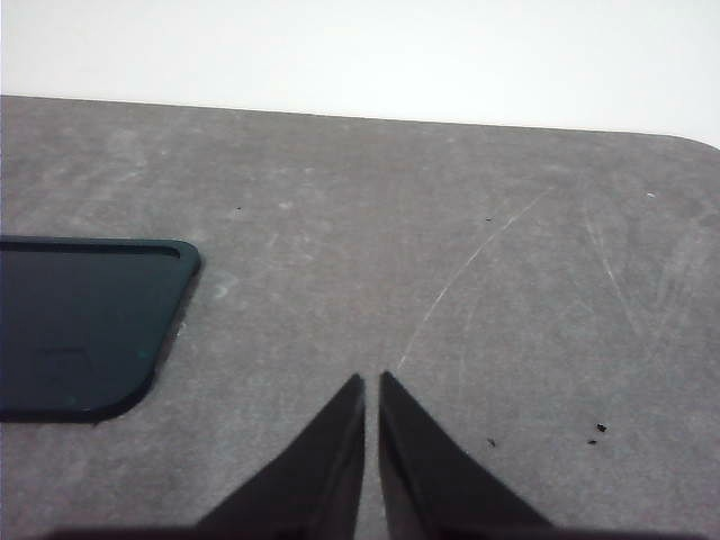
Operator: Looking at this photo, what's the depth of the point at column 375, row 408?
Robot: About 26.8 cm
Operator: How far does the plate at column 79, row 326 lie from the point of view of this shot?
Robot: About 29.8 cm
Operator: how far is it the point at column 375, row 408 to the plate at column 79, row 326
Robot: About 18.0 cm
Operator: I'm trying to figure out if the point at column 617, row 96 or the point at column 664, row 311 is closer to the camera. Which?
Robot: The point at column 664, row 311
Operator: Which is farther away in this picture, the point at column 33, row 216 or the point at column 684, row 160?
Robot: The point at column 684, row 160
